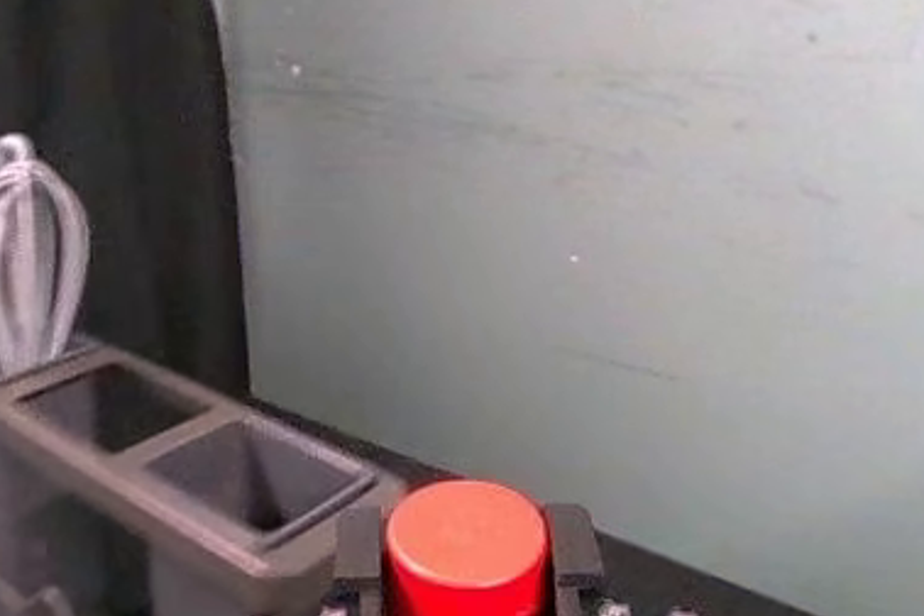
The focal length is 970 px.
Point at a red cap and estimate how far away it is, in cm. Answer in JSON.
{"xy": [468, 563], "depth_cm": 14.3}
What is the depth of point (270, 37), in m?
1.013
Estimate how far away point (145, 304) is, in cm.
108.5
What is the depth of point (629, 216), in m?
0.821
